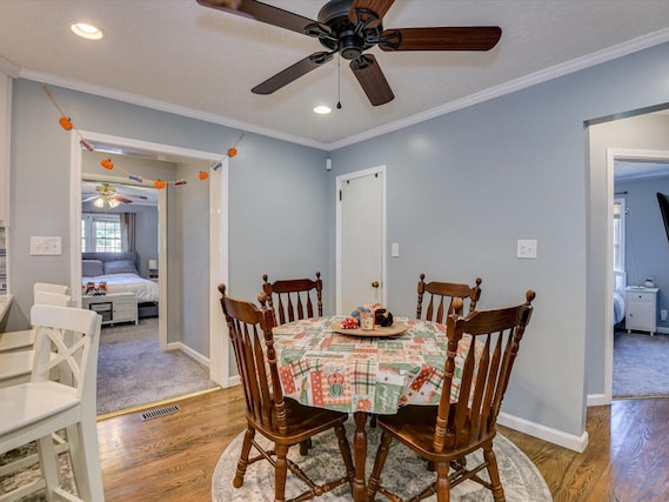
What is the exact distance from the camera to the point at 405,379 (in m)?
1.48

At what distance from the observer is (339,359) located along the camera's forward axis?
1582 millimetres

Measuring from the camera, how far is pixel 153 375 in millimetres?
3472

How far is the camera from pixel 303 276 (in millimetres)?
3730

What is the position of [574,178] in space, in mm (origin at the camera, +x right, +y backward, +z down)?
(1496, -2191, -454)

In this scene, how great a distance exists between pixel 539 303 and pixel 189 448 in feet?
7.98

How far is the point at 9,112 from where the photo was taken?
7.43ft

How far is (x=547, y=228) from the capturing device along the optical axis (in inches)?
90.7

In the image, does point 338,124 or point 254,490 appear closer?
point 254,490

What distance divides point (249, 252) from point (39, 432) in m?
2.18

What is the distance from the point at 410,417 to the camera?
64.9 inches

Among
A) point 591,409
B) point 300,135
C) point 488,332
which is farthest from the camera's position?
point 300,135

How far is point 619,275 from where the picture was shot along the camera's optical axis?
18.3 ft

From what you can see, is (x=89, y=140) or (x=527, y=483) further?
(x=89, y=140)

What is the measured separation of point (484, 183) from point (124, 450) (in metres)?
3.00

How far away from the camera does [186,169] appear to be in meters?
4.19

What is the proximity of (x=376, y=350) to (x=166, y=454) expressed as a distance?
1517mm

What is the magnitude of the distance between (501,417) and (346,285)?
1.84 meters

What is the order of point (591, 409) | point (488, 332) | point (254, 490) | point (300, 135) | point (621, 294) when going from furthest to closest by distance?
point (621, 294), point (300, 135), point (591, 409), point (254, 490), point (488, 332)

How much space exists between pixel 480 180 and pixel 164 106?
253cm

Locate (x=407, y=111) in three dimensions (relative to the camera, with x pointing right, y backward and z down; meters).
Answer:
(0.61, -2.94, -1.16)

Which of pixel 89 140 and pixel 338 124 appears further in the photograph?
pixel 338 124

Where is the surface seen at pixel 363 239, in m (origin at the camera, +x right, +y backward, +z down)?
(0.30, -3.57, -0.12)
